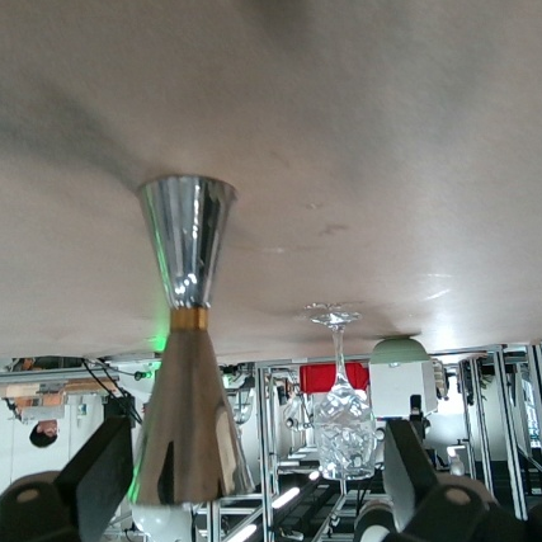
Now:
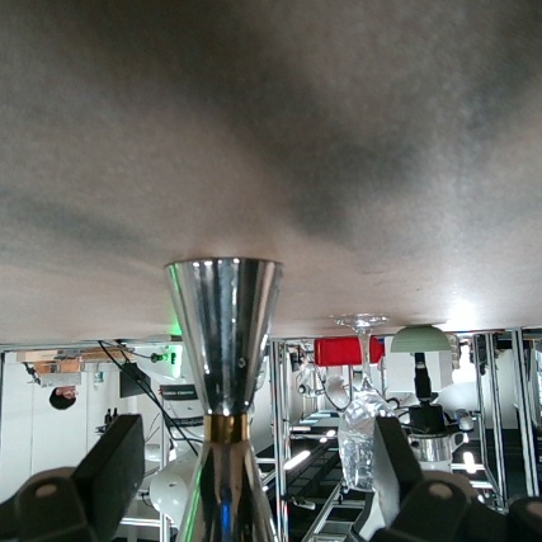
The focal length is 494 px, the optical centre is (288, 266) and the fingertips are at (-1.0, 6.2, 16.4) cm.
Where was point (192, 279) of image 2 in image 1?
[160, 193]
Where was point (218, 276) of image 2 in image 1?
[182, 188]
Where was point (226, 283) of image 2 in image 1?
[189, 195]
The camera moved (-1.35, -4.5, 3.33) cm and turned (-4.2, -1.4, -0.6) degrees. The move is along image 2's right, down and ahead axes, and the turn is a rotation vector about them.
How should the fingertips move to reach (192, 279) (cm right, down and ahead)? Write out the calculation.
Same point in image 1: (160, 193)
Lens distortion: small
With the camera's turn undone = (160, 193) rotated by (4.2, 1.4, 0.6) degrees = (172, 155)
Disparity in y = 155 − 279 = -124 px
Pixels from centre = 155 − 266 = -111 px
Depth = (focal length × move down − pixels from centre × move ahead) / disparity = (494 × (-4.5) − (-111) × 3.33) / (-124) = (-2223 − (-369.63)) / (-124) = -1853.37 / (-124) = 14.9 cm
Right of the camera = (x − centre x) × depth / focal length = (192 − 288) × 14.9 / 494 = -2.9 cm
Down from the camera = (y − centre y) × depth / focal length = (279 − 266) × 14.9 / 494 = 0.4 cm
Offset = (right, down, depth) − fingertips = (-2.9, 0.4, 14.9) − (-1.0, 6.2, 16.4) = (-1.9, -5.8, -1.5) cm
Is that point where the fingertips would close? no
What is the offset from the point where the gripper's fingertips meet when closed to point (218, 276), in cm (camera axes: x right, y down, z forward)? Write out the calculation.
Same point in image 1: (182, 188)
Lens distortion: small
With the camera's turn undone = (182, 188) rotated by (4.2, 1.4, 0.6) degrees = (194, 150)
Disparity in y = 150 − 276 = -126 px
Pixels from centre = 150 − 266 = -116 px
Depth = (focal length × move down − pixels from centre × move ahead) / disparity = (494 × (-4.5) − (-116) × 3.33) / (-126) = (-2223 − (-386.28)) / (-126) = -1836.72 / (-126) = 14.6 cm
Right of the camera = (x − centre x) × depth / focal length = (218 − 288) × 14.6 / 494 = -2.1 cm
Down from the camera = (y − centre y) × depth / focal length = (276 − 266) × 14.6 / 494 = 0.3 cm
Offset = (right, down, depth) − fingertips = (-2.1, 0.3, 14.6) − (-1.0, 6.2, 16.4) = (-1.1, -5.9, -1.8) cm
Is that point where the fingertips would close? no
